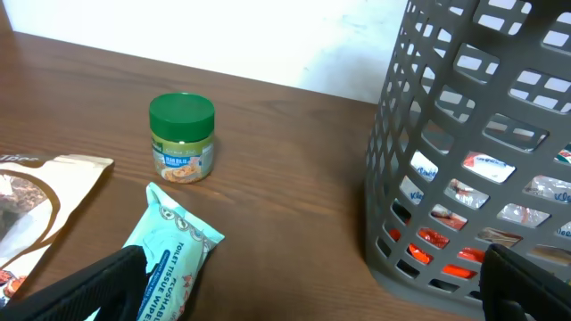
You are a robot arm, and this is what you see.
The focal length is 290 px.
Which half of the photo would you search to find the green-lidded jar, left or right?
left
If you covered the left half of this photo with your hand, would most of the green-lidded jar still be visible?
no
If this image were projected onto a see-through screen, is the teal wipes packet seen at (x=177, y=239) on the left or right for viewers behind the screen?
right
